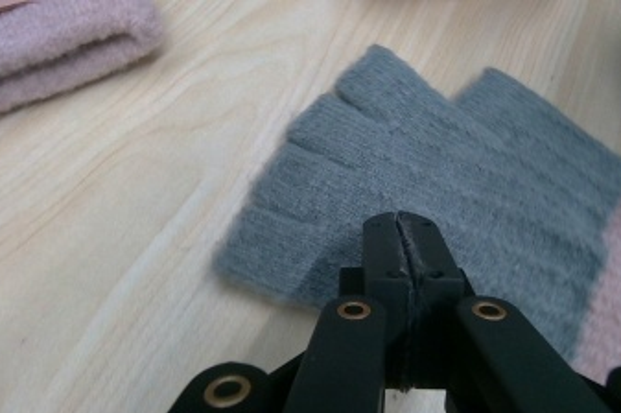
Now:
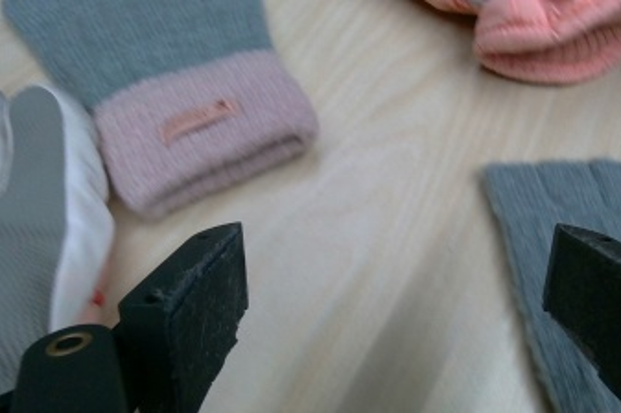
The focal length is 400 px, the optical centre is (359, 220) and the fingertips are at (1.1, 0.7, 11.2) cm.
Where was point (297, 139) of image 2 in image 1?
[130, 37]
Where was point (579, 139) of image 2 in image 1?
[480, 50]
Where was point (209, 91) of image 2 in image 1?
out of view
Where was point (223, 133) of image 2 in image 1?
[22, 23]
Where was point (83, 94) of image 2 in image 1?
out of view
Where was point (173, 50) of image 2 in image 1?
out of view
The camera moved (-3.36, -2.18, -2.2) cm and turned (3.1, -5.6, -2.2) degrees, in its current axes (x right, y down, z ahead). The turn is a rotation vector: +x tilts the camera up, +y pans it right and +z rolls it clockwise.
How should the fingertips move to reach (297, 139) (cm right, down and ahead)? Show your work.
Same point in image 1: (130, 37)
Lens distortion: small
Corrected for the turn = (130, 37) rotated by (-3.1, 5.6, 2.2) degrees = (190, 63)
Shift in x = 190 - 297 = -107 px
Pixels from centre = 190 - 359 = -169 px
Depth = (focal length * move right - pixels from centre * move ahead) / shift = (400 * (-3.36) - (-169) * (-2.2)) / (-107) = (-1344 - 371.8) / (-107) = -1715.8 / (-107) = 16.0 cm
Right of the camera = (x - centre x) * depth / focal length = (297 - 359) * 16.0 / 400 = -2.5 cm
Down from the camera = (y - centre y) * depth / focal length = (139 - 220) * 16.0 / 400 = -3.2 cm
Offset = (right, down, depth) - fingertips = (-2.5, -3.2, 16.0) - (1.1, 0.7, 11.2) = (-3.6, -3.9, 4.8) cm
Would the fingertips close on that exact spot? no
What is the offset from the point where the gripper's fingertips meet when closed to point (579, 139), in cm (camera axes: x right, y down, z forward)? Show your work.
Same point in image 1: (480, 50)
Lens distortion: small
Corrected for the turn = (480, 50) rotated by (-3.1, 5.6, 2.2) degrees = (527, 75)
Shift in y = 75 - 139 = -64 px
Pixels from centre = 75 - 220 = -145 px
Depth = (focal length * move down - pixels from centre * move ahead) / shift = (400 * (-2.18) - (-145) * (-2.2)) / (-64) = (-872 - 319) / (-64) = -1191 / (-64) = 18.6 cm
Right of the camera = (x - centre x) * depth / focal length = (579 - 359) * 18.6 / 400 = 10.2 cm
Down from the camera = (y - centre y) * depth / focal length = (139 - 220) * 18.6 / 400 = -3.8 cm
Offset = (right, down, depth) - fingertips = (10.2, -3.8, 18.6) - (1.1, 0.7, 11.2) = (9.1, -4.5, 7.4) cm
Would the fingertips close on that exact spot? no
